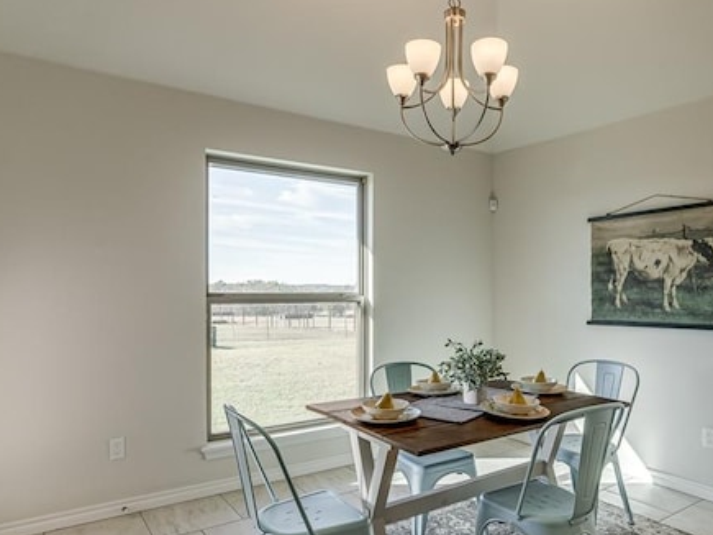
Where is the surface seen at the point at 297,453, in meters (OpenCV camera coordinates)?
(-0.41, 1.32, 3.87)

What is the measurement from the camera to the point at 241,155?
147 inches

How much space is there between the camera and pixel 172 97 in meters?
3.49

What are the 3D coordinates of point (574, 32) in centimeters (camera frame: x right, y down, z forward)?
(138, -148, 336)

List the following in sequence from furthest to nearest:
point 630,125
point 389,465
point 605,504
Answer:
1. point 630,125
2. point 605,504
3. point 389,465

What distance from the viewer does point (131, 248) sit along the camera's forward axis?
3328mm

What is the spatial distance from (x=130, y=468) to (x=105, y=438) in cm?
24

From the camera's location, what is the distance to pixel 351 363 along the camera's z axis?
13.8 ft

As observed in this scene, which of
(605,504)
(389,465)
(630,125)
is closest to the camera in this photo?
(389,465)

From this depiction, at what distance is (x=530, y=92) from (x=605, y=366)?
2.05 m

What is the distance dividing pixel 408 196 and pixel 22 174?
102 inches

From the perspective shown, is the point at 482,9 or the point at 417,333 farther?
the point at 417,333

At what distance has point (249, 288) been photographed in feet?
12.5

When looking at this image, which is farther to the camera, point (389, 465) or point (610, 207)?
point (610, 207)

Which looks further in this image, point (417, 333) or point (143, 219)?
point (417, 333)

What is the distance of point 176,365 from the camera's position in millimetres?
3455

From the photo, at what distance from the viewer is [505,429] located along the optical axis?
218 centimetres

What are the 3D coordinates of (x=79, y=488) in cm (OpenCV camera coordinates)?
(-155, 124, 315)

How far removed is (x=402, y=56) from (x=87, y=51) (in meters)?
1.85

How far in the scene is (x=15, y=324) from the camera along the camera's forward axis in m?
3.03

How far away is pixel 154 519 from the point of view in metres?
3.18

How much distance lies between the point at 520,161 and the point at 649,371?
204 cm

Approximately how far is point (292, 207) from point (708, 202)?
2782mm
